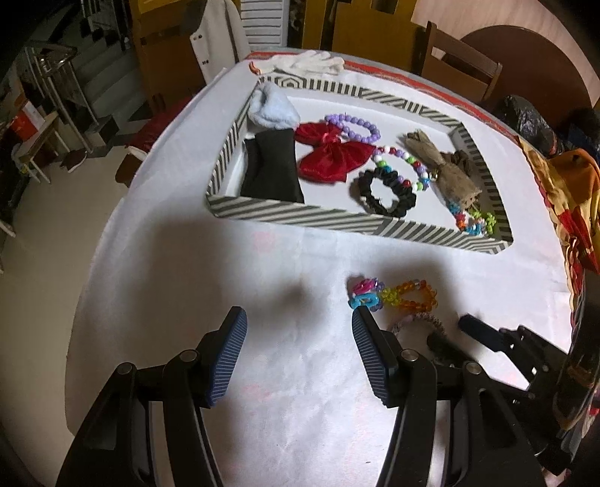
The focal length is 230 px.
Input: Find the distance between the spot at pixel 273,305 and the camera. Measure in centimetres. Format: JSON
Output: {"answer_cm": 17.9}
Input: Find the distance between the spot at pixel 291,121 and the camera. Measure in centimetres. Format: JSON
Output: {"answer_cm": 22.3}
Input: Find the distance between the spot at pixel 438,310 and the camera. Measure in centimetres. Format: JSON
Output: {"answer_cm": 18.6}
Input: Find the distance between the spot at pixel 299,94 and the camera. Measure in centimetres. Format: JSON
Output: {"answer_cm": 28.4}
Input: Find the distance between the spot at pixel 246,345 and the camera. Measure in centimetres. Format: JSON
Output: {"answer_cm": 16.5}
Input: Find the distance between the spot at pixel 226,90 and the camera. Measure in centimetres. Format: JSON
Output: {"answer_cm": 29.9}
